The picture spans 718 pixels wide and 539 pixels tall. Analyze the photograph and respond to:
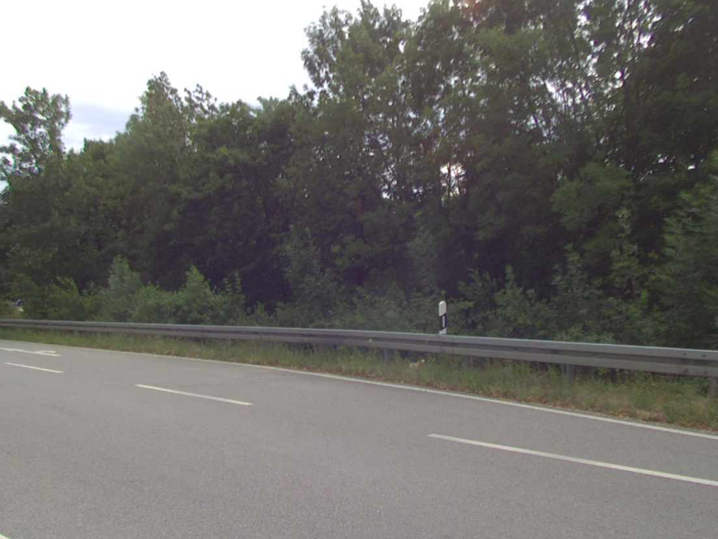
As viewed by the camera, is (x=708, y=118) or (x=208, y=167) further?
(x=208, y=167)

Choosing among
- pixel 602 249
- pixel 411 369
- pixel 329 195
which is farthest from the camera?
pixel 329 195

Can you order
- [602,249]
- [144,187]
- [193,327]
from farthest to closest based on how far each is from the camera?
[144,187]
[193,327]
[602,249]

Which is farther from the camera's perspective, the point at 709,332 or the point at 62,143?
the point at 62,143

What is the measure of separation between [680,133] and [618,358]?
8.45 metres

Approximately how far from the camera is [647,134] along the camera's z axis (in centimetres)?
1491

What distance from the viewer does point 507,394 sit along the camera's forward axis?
9367mm

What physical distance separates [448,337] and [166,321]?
11.9m

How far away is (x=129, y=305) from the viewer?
2252cm

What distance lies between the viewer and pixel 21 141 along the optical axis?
95.2ft

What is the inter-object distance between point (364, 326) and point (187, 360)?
4.33m

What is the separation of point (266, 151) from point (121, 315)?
38.2 feet

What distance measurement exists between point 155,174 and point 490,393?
23.5m

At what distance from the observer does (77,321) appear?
83.9 ft

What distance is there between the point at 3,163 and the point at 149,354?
16.1m

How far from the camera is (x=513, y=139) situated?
1783cm

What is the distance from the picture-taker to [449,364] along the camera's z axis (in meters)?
11.3

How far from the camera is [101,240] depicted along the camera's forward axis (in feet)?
121

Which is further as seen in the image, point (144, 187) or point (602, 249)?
point (144, 187)

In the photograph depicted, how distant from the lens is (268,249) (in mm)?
27319

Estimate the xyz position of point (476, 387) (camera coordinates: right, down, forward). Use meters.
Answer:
(1.76, 1.73, 9.94)

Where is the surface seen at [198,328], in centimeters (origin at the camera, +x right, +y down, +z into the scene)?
(-424, 153, 1688)

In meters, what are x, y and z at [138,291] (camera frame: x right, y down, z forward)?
(-8.16, 0.79, 23.47)
